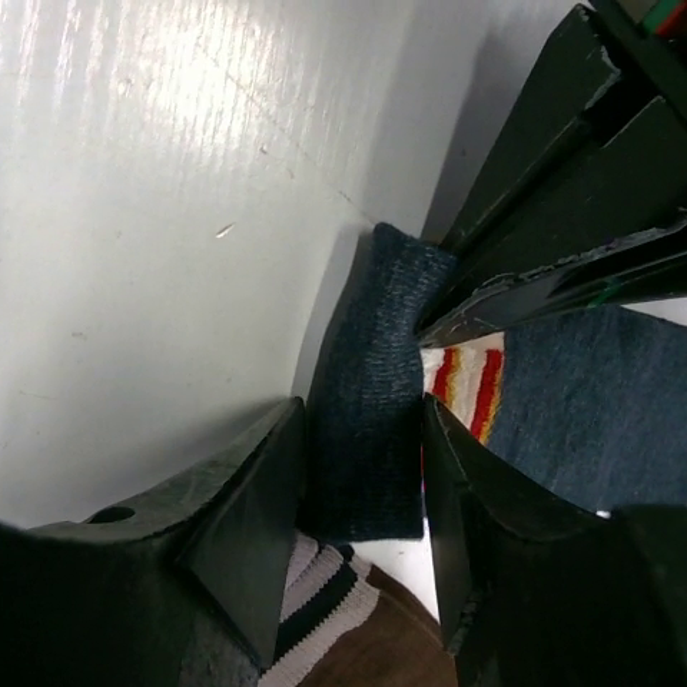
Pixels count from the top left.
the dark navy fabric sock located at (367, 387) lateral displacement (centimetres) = right by 0.2
